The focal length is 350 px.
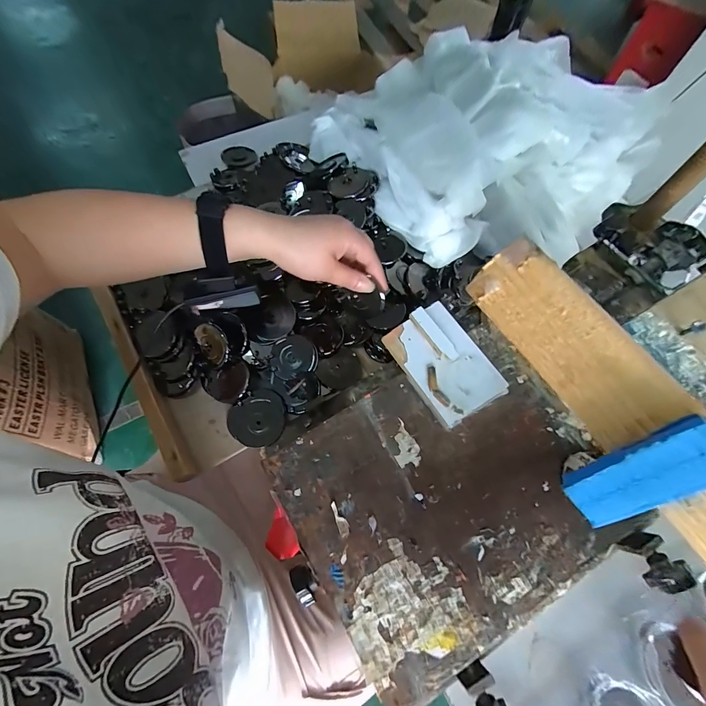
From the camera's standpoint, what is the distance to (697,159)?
10.09 inches

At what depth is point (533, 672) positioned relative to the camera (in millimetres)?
329

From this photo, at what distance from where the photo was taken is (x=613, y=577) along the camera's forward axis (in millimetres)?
371

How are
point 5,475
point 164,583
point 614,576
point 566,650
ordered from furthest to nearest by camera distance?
point 614,576
point 566,650
point 164,583
point 5,475

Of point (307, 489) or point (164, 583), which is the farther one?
point (307, 489)

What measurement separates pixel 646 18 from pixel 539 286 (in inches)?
71.51

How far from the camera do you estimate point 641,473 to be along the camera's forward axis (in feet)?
0.304

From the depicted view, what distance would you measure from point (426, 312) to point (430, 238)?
11.6cm

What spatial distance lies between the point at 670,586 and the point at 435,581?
0.213m

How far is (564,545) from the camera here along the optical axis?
313 millimetres

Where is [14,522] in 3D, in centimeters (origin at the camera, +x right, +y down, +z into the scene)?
(-18.5, 9.3, 17.7)

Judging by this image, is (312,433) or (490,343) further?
(490,343)

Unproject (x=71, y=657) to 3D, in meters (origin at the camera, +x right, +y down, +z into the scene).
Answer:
(-0.151, 0.163, 0.171)

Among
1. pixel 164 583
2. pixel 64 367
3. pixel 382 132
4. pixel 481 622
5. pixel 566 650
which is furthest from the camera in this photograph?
pixel 64 367

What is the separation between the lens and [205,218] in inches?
11.88

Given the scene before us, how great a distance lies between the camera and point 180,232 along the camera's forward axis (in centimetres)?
30.2

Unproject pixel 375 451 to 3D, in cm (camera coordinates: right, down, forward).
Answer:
(2.2, 9.9, 34.2)

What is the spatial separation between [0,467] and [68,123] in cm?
237.1

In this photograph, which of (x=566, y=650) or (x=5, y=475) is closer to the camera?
(x=5, y=475)

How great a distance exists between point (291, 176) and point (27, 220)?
0.338 metres

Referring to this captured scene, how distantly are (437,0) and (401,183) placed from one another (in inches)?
94.60

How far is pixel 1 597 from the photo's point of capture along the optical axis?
0.162 m

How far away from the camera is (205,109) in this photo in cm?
89.9
